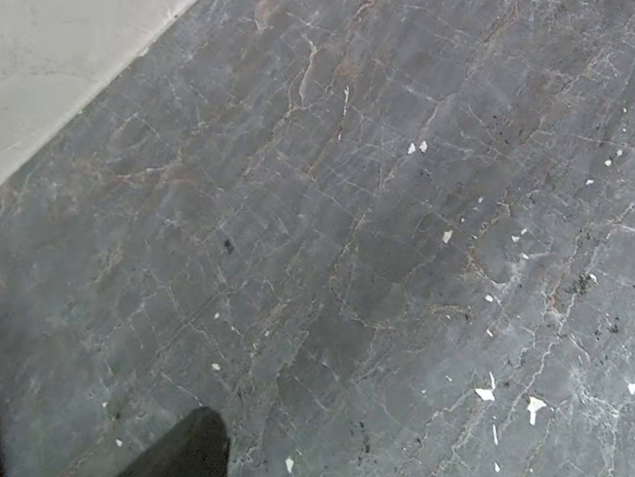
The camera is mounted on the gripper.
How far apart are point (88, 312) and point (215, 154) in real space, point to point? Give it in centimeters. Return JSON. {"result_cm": 12.5}
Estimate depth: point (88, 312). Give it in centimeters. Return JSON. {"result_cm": 38.5}
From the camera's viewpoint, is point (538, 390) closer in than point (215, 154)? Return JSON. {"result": true}
